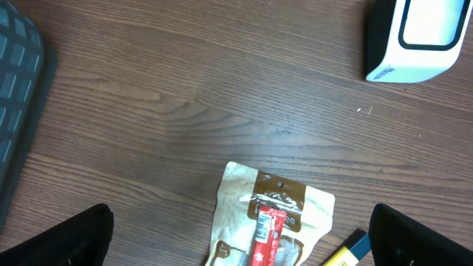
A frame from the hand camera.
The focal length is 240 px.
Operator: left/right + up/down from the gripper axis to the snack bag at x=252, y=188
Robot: The gripper should go 0.019 m to the right and 0.132 m down.
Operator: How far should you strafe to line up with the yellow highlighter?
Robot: Approximately 0.148 m to the right.
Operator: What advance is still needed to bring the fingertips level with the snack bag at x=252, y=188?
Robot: That'd be 0.181 m.
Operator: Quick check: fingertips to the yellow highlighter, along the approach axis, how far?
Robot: 0.140 m.
